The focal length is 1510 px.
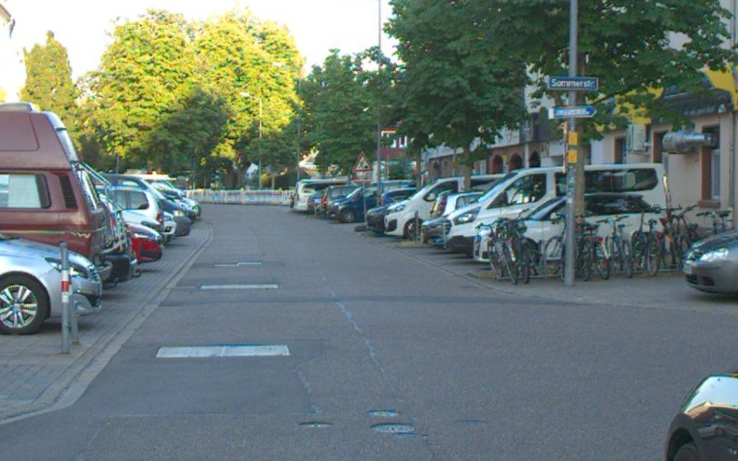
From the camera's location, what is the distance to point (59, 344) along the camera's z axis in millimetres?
15081

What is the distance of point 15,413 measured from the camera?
10.6 meters

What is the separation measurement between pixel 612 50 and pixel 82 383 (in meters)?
18.6

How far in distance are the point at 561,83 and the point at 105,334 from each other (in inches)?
423

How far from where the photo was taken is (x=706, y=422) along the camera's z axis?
5.56 m

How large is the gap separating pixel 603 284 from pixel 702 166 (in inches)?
532

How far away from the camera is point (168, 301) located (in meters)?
21.5

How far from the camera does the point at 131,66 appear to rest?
240 feet

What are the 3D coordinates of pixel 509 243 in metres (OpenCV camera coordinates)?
(2.37, 0.19, 25.67)

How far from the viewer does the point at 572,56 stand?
29.2 meters

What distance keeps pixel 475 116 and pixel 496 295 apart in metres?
20.7

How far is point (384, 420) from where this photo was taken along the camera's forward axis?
33.1ft

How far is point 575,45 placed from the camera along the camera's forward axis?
1087 inches

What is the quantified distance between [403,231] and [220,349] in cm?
3323

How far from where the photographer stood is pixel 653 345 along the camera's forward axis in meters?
15.1

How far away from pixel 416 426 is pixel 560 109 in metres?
15.5

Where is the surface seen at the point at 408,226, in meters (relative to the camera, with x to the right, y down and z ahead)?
(1.23, -0.14, 47.75)

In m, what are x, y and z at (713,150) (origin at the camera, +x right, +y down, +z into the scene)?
(8.36, -1.86, 37.05)
